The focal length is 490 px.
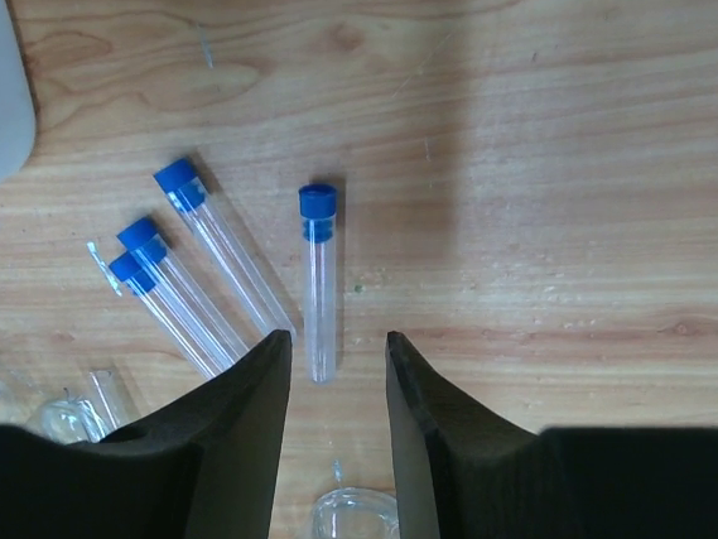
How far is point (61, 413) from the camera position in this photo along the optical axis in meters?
0.250

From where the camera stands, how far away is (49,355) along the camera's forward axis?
233 millimetres

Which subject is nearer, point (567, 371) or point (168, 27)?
point (168, 27)

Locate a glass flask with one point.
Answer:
[350,520]

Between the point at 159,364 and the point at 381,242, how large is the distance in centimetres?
12.2

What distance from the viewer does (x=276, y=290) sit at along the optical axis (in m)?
0.199

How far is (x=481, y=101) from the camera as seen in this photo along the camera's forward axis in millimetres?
158

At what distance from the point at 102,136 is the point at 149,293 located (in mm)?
64

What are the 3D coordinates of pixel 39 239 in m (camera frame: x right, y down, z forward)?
(-0.134, -0.013, 0.205)

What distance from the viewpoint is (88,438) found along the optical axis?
0.256 meters

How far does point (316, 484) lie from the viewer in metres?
0.247

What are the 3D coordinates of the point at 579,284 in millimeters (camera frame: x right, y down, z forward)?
(82, 6, 181)

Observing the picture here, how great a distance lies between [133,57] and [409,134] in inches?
3.83

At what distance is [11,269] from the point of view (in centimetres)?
21.3

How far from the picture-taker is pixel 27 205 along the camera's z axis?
0.649ft

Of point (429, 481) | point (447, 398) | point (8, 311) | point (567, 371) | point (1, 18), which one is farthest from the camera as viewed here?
point (8, 311)

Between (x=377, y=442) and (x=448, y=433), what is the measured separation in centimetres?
16.6

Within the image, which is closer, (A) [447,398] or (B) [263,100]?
(A) [447,398]
